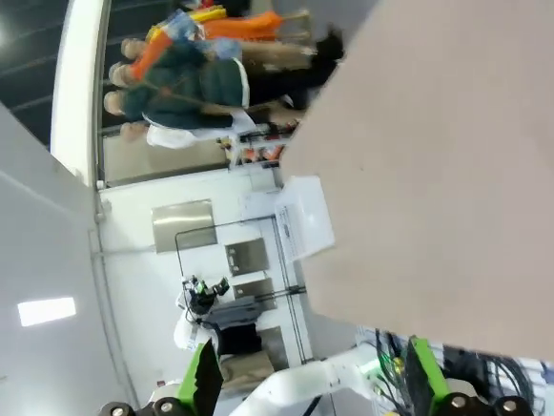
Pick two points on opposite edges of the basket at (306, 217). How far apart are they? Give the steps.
Real size ≈ 24.4 cm
Edges: (292, 177), (312, 254)
Apparent size = √((312 - 292)² + (254 - 177)²) = 80 px
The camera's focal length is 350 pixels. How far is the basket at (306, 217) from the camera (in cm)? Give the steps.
Distance from the camera = focal length · real size / apparent size = 350 · 24.4 / 80 = 106.8 cm
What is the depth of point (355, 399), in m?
3.330
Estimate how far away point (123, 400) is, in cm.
342.5
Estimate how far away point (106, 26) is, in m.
3.628
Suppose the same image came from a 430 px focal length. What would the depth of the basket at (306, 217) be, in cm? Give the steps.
Distance from the camera = focal length · real size / apparent size = 430 · 24.4 / 80 = 131.2 cm
